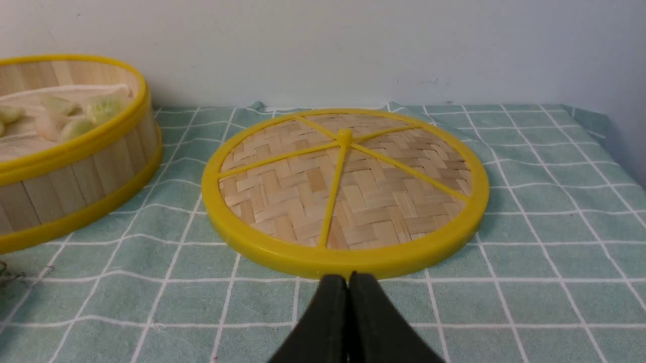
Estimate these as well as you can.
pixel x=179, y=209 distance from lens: 15.5 in
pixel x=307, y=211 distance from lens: 13.9 in
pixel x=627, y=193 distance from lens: 16.2 in
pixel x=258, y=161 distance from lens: 16.2 in
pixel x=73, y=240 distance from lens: 14.3 in
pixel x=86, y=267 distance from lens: 13.3 in
